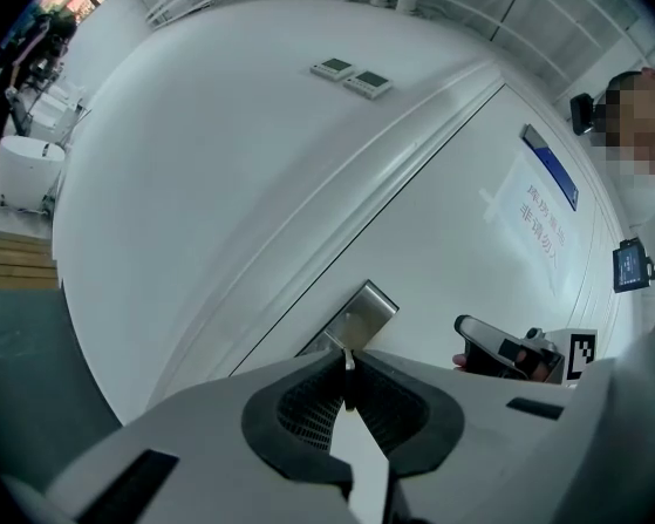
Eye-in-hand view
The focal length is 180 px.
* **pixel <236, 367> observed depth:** 28 centimeters
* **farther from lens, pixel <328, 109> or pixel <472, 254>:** pixel <328, 109>
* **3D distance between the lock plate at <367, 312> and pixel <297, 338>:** 12 centimeters
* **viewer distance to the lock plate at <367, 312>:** 27 centimeters
